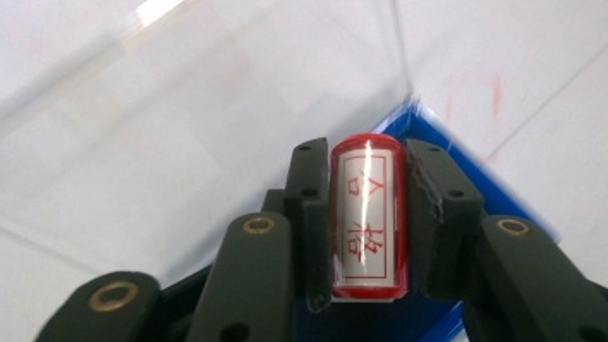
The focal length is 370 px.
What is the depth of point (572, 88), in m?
0.179
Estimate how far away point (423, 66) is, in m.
0.186
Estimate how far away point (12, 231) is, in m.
0.173
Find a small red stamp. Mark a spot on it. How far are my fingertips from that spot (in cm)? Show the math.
Where the fingertips would meet: pixel (356, 190), depth ≈ 10.8 cm
Small red stamp: pixel (368, 220), depth ≈ 10.3 cm
Forward = object depth − fingertip depth = 10.3 − 10.8 = -0.5 cm
Right of the fingertips ≈ 0.3 cm
Down from the fingertips ≈ 0.9 cm
Total distance = √(forward² + right² + down²) = √((-0.5)² + 0.3² + 0.9²) = 1.1 cm
